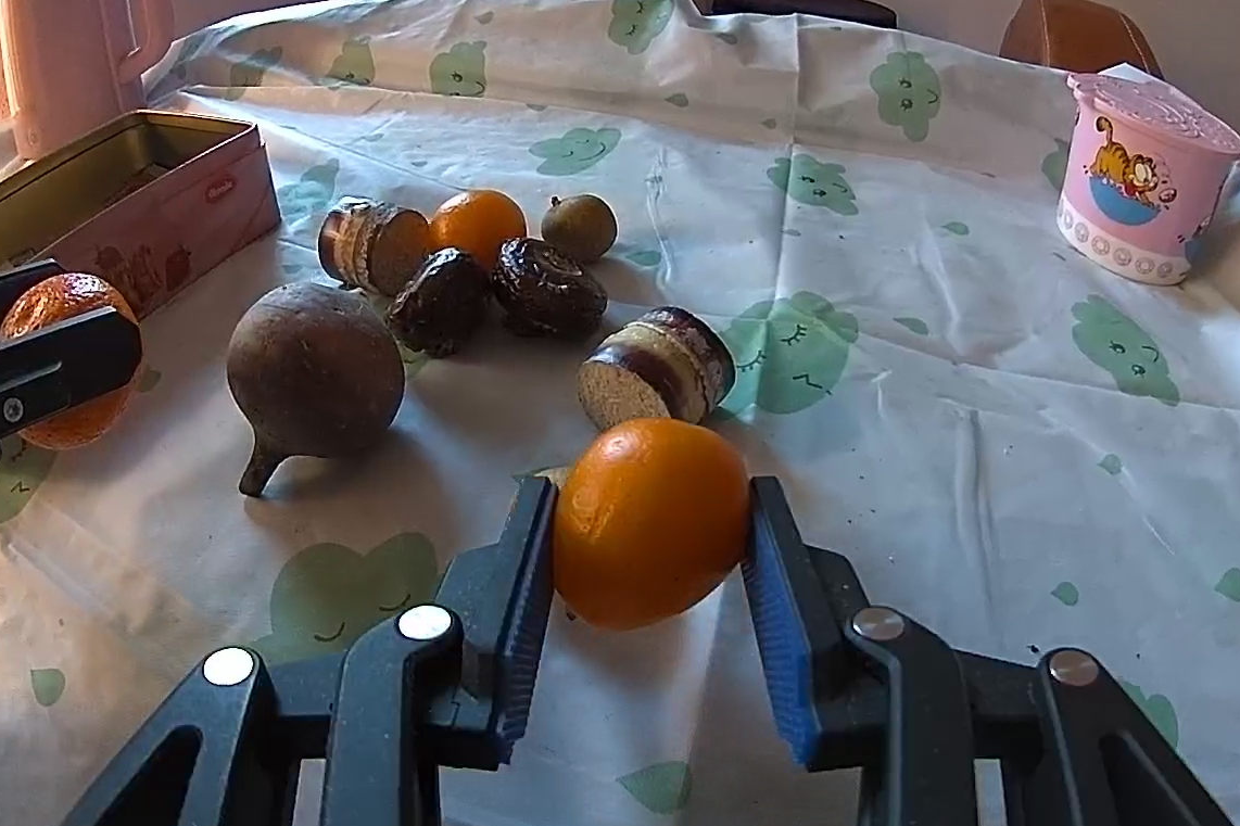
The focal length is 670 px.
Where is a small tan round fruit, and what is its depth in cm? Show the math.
Position in the image: (579, 224)
Endpoints: (551, 205), (611, 245)
Size in the image = sqrt((611 - 551)^2 + (245 - 205)^2) = 72 px
Actual size ≈ 2.7 cm
Distance = focal length * actual size / size in the image = 670 * 2.7 / 72 = 25.1 cm
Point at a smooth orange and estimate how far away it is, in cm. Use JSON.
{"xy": [650, 526], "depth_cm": 10.0}
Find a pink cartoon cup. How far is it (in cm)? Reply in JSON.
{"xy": [1152, 160], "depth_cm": 23.5}
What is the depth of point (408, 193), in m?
0.286
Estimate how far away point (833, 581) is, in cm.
8.3
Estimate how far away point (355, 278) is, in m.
0.221
